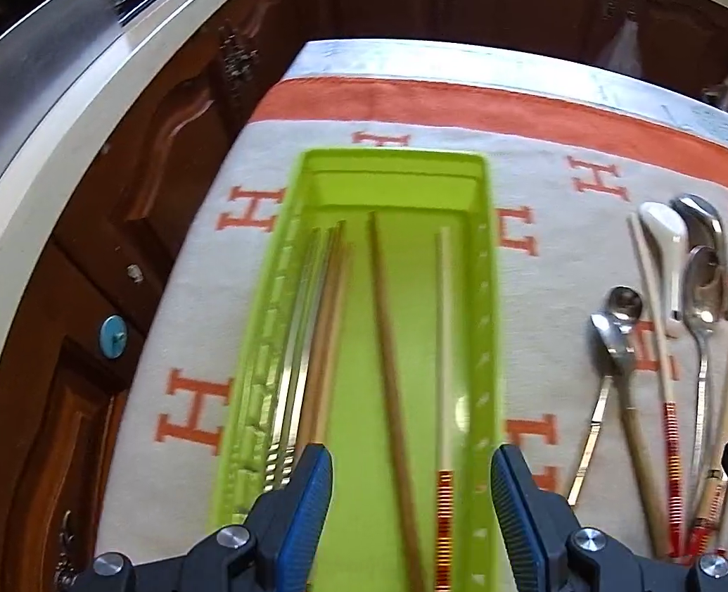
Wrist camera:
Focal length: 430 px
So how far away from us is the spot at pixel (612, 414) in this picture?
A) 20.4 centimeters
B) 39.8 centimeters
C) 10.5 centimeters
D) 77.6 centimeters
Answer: A
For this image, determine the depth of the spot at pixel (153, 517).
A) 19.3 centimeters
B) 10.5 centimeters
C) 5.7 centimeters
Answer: A
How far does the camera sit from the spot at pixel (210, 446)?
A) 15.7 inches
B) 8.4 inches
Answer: B
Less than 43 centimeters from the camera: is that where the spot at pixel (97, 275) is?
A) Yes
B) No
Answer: A
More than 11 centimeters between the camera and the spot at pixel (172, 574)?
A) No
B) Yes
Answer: A
